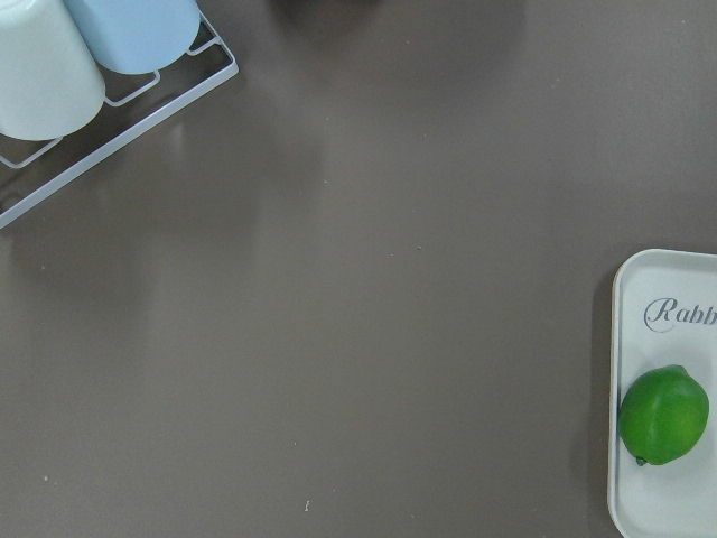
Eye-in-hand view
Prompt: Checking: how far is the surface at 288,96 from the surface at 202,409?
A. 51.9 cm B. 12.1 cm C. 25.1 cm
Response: C. 25.1 cm

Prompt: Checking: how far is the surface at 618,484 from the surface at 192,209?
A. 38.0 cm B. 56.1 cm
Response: A. 38.0 cm

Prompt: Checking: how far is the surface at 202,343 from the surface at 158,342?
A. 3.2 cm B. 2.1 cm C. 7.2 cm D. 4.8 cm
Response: A. 3.2 cm

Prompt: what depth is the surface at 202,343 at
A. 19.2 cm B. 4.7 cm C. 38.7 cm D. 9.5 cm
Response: C. 38.7 cm

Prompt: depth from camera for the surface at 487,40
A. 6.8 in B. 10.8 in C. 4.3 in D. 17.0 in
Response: D. 17.0 in

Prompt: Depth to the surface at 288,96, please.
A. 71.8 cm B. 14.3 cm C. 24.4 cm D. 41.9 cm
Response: D. 41.9 cm

